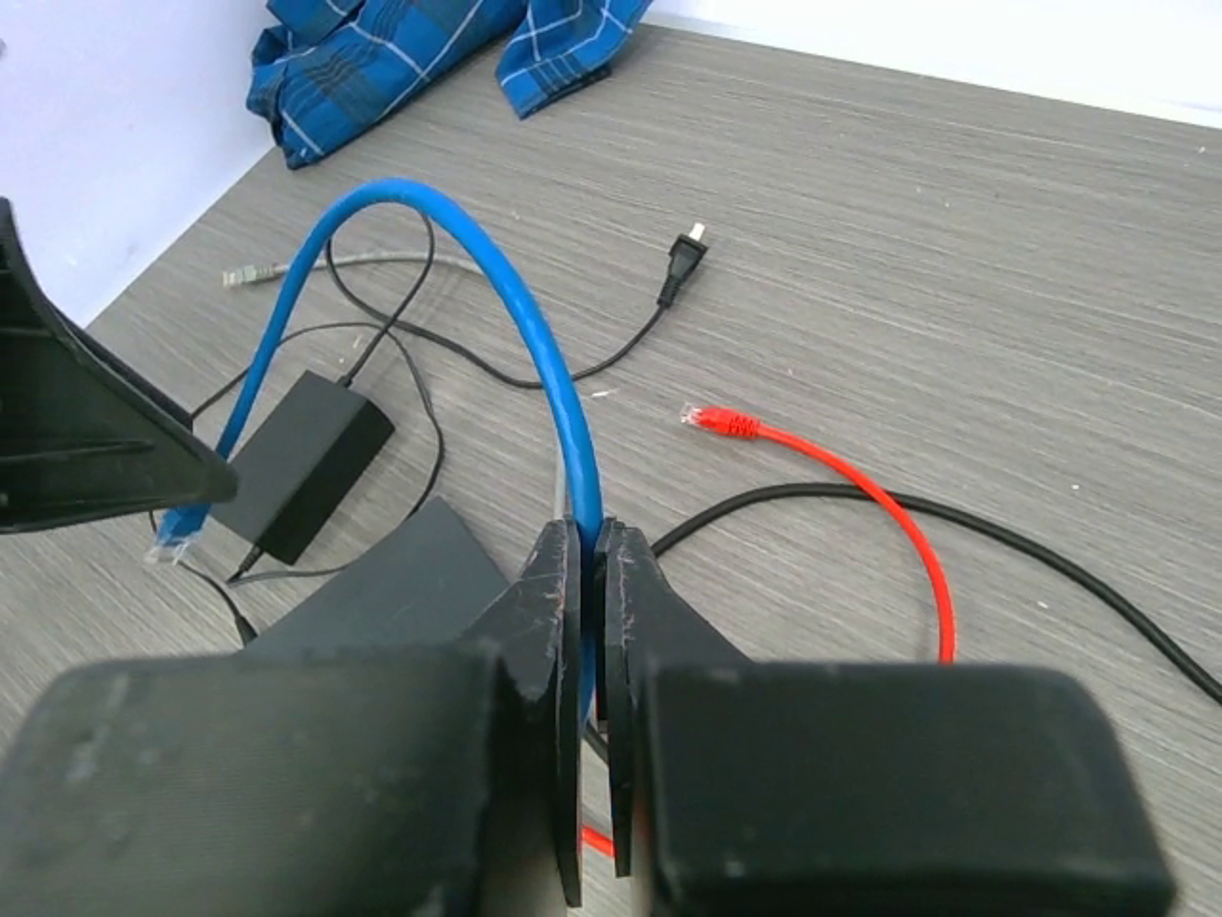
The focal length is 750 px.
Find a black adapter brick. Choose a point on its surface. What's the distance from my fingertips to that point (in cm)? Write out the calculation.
Where the fingertips would meet: at (599, 548), depth ≈ 14.9 cm
Black adapter brick: at (319, 438), depth ≈ 43.2 cm
Ahead = object depth - fingertip depth = 43.2 - 14.9 = 28.3 cm
Right of the fingertips ≈ -16.8 cm
Down from the fingertips ≈ -2.9 cm
Straight-line distance = √(ahead² + right² + down²) = √(28.3² + (-16.8)² + (-2.9)²) = 33.0 cm
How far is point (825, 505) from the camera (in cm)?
38.2
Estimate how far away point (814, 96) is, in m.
0.532
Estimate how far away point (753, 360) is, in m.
0.435
